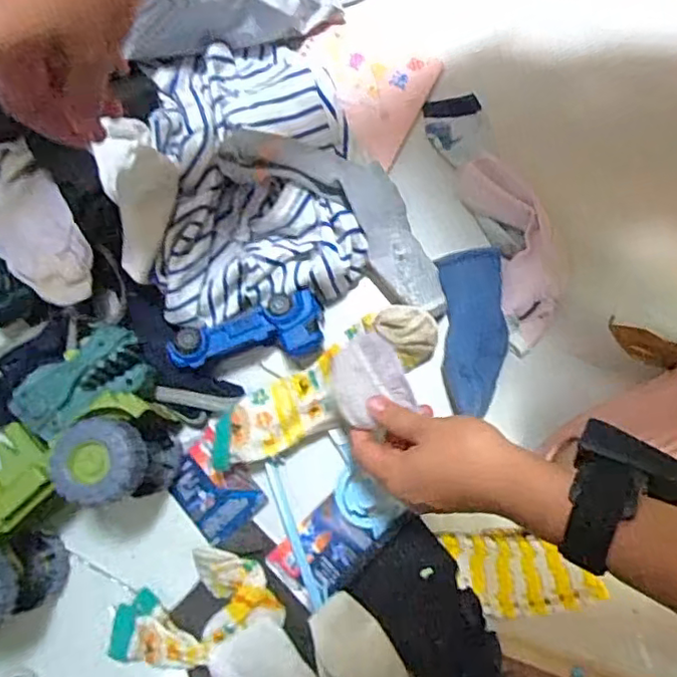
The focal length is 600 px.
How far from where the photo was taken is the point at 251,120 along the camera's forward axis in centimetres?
53.7

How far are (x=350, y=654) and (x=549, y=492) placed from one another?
8.90 inches

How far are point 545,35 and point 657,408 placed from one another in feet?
1.236

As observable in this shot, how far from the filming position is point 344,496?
1.644 feet

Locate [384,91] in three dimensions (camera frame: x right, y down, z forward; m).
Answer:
(0.045, -0.239, 0.569)

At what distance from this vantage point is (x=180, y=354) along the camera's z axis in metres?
0.488

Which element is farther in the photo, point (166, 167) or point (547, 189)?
point (547, 189)

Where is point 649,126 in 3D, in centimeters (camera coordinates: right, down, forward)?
(31.8, -21.7, 58.3)

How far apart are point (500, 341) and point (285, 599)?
275 mm

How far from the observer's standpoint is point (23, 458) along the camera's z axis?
1.529ft

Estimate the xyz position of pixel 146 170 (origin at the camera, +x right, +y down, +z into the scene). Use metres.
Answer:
(-0.148, -0.131, 0.474)

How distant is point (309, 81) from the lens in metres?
0.556

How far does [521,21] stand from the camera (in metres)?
0.578

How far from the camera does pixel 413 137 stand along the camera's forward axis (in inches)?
22.04

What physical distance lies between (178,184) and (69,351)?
16.1 cm

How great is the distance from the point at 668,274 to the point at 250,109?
1.382 ft

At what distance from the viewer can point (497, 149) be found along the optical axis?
55.0cm

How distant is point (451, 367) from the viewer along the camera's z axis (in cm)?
51.8

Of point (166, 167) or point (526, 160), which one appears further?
point (526, 160)

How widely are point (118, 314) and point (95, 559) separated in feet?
0.657
